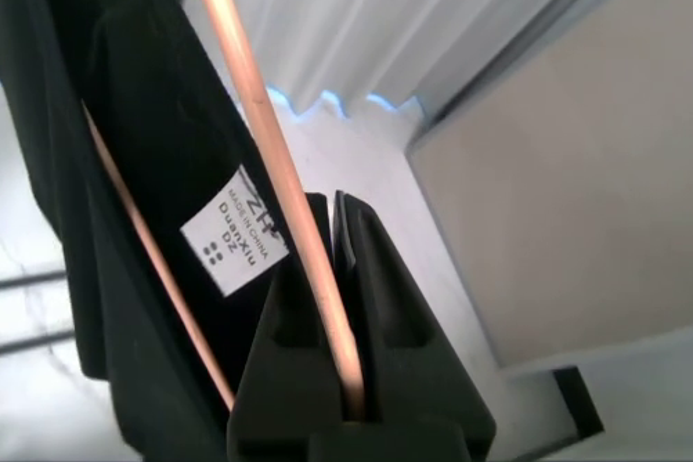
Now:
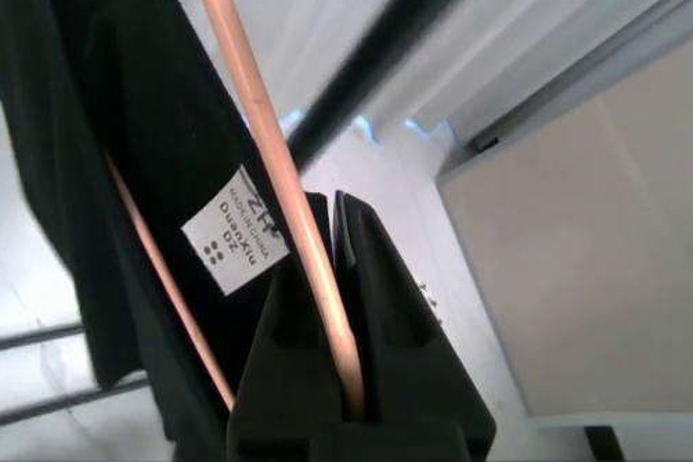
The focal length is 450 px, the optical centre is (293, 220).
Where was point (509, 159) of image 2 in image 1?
[469, 123]
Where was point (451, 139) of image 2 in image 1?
[420, 113]
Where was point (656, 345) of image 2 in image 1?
[608, 281]
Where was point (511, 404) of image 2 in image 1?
[482, 358]
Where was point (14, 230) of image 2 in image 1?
[3, 186]
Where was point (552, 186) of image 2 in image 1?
[508, 143]
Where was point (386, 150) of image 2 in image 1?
[356, 124]
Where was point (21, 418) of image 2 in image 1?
[5, 354]
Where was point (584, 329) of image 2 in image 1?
[544, 276]
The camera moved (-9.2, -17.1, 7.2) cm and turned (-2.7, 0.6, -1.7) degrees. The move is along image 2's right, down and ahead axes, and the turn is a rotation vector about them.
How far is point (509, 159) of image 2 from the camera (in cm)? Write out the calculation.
In image 1: (469, 123)
Lens distortion: small
Without the rotation = (469, 123) rotated by (2.7, -0.6, 1.7) degrees = (469, 106)
Shift in y = 106 − 159 = -53 px
Pixels from centre = 106 − 220 = -114 px
Depth = (focal length × move down − pixels from centre × move ahead) ÷ shift = (450 × (-17.1) − (-114) × 7.2) ÷ (-53) = (-7695 − (-820.8)) ÷ (-53) = -6874.2 ÷ (-53) = 129.7 cm
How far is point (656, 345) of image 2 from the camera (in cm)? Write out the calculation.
In image 1: (608, 281)
Lens distortion: small
Without the rotation = (608, 281) rotated by (2.7, -0.6, 1.7) degrees = (598, 268)
Shift in y = 268 − 345 = -77 px
Pixels from centre = 268 − 220 = 48 px
Depth = (focal length × move down − pixels from centre × move ahead) ÷ shift = (450 × (-17.1) − 48 × 7.2) ÷ (-77) = (-7695 − 345.6) ÷ (-77) = -8040.6 ÷ (-77) = 104.4 cm
